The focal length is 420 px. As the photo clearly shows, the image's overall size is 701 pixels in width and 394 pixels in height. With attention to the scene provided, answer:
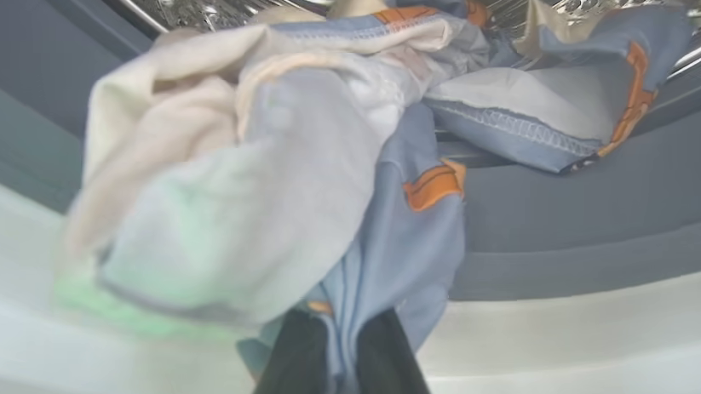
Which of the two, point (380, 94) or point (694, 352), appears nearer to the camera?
point (380, 94)

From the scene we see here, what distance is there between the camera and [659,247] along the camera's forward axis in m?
0.129

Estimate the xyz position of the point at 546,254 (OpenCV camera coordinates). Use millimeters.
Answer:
(64, 19, 135)

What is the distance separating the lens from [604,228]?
0.434ft

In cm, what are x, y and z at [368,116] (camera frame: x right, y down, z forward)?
(0.5, -2.3, 12.1)

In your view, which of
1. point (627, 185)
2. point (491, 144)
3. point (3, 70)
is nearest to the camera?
point (3, 70)

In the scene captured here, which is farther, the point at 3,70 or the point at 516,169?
the point at 516,169

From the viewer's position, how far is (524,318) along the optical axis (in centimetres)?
16.5

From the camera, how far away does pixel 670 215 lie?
0.417 feet

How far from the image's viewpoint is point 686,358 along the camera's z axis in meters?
0.174

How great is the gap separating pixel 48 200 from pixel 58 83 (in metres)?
0.032

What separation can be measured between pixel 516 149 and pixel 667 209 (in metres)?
0.055

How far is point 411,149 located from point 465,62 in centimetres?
8.1

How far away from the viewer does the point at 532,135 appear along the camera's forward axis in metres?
0.161

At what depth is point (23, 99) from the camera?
0.099 meters

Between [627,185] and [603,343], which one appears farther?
[603,343]

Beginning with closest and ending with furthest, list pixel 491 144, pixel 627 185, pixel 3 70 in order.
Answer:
pixel 3 70, pixel 627 185, pixel 491 144

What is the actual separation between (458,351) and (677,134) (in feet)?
0.392

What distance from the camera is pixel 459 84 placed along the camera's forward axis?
0.173 meters

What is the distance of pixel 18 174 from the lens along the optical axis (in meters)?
0.111

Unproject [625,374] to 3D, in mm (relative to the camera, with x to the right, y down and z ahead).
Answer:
(126, 81, 183)

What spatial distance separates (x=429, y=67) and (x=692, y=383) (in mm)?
178
